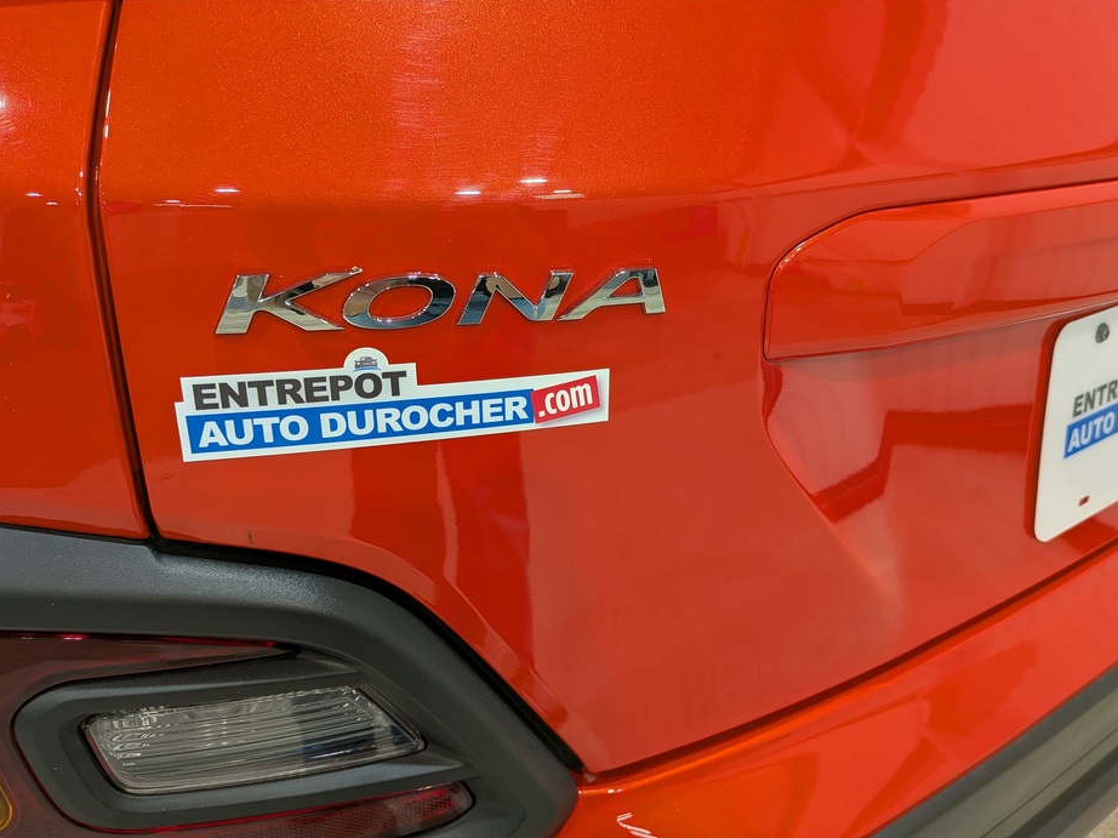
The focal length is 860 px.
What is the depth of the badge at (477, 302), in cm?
34.9
